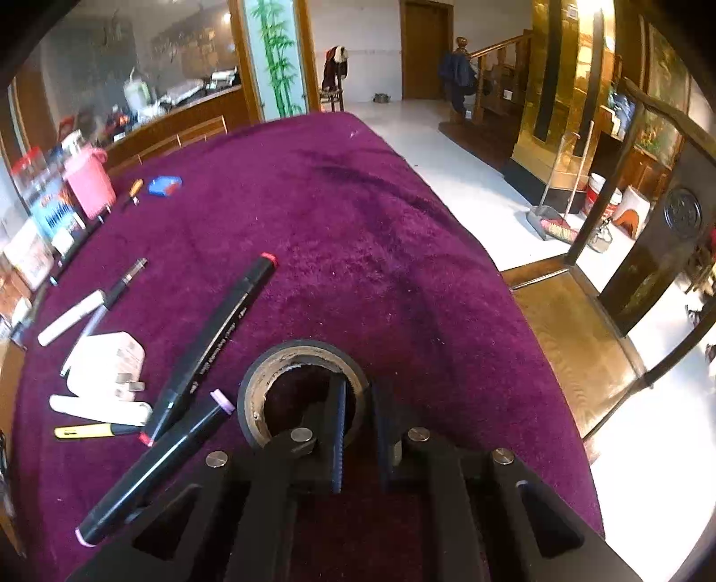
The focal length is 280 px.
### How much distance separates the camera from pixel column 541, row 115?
44.5 in

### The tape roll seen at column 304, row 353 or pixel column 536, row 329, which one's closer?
The tape roll seen at column 304, row 353

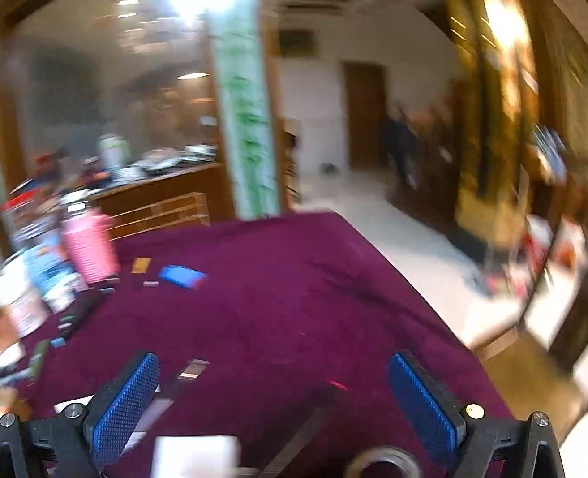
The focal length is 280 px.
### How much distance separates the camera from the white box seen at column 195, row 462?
5.5 in

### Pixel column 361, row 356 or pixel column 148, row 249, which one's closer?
Pixel column 361, row 356

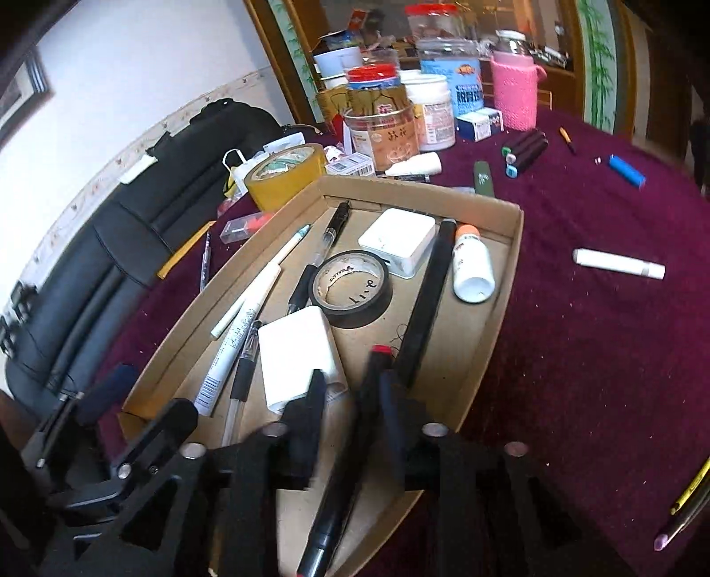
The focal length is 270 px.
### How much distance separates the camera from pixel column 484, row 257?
6.2 in

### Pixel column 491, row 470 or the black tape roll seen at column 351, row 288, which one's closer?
Pixel column 491, row 470

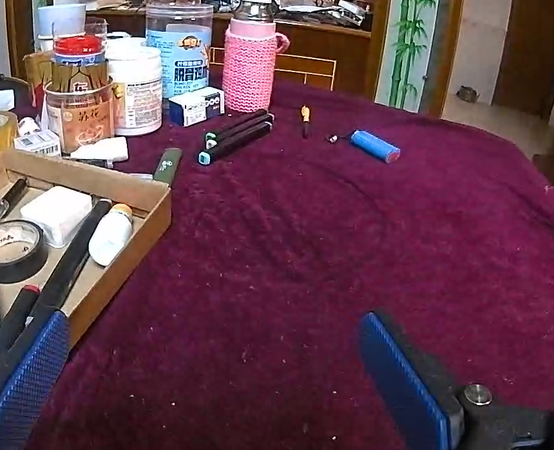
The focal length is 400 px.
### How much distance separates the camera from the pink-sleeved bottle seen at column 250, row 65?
21.4 in

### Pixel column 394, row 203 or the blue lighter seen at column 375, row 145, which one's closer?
Pixel column 394, row 203

